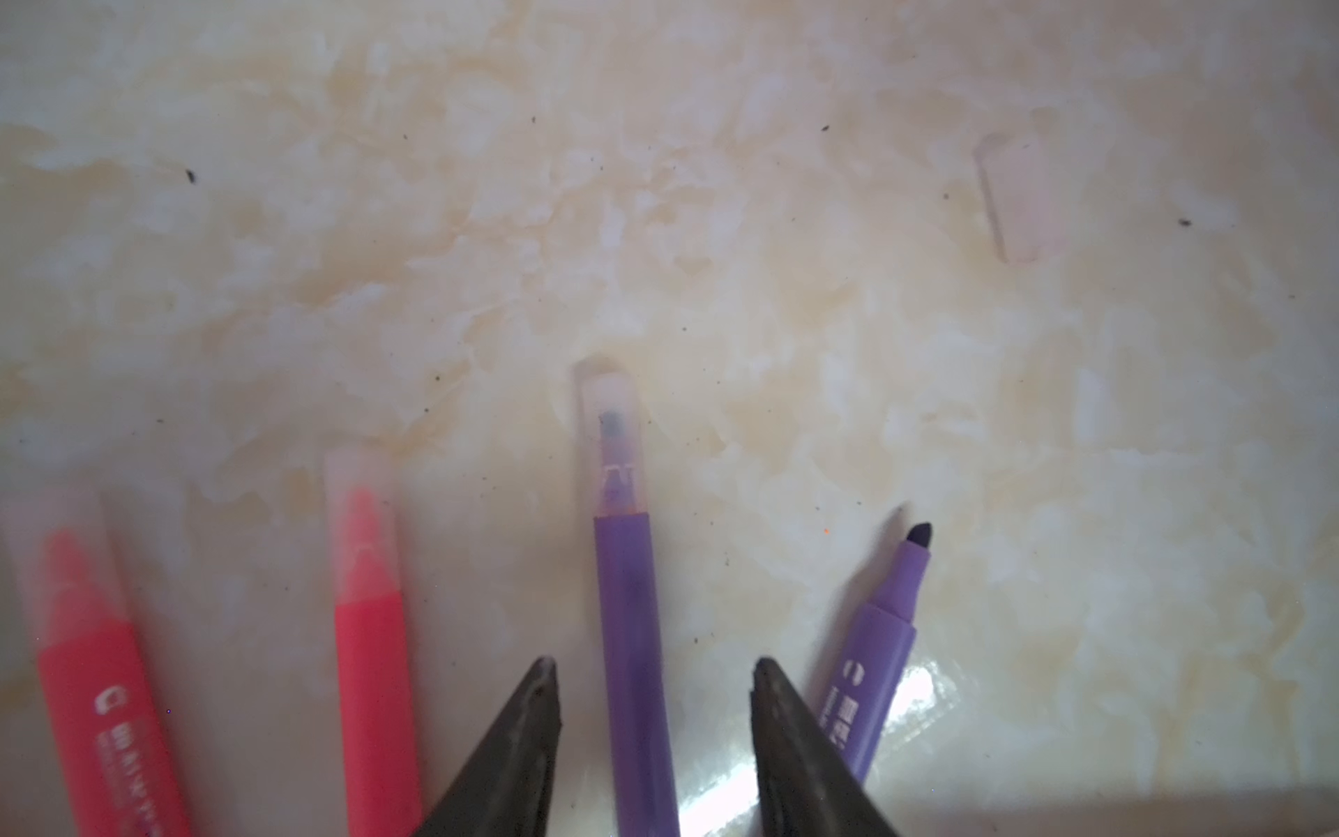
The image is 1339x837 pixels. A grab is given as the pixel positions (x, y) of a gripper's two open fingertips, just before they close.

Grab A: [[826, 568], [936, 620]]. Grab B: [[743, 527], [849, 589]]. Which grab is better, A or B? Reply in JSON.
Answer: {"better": "A", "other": "finger_hits_object"}

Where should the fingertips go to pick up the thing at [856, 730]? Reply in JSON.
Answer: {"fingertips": [[810, 591], [930, 657]]}

